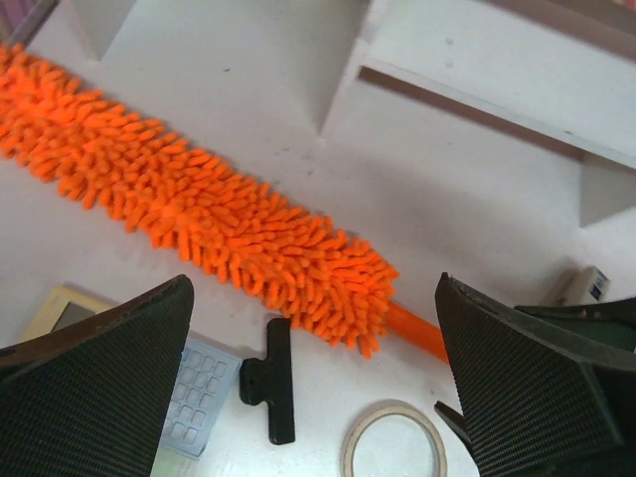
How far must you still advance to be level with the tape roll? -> 2.1 centimetres
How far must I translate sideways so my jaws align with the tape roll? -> 6.8 centimetres to the right
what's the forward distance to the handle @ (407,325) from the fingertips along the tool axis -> 7.8 centimetres
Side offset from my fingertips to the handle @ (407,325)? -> 8.1 centimetres to the right
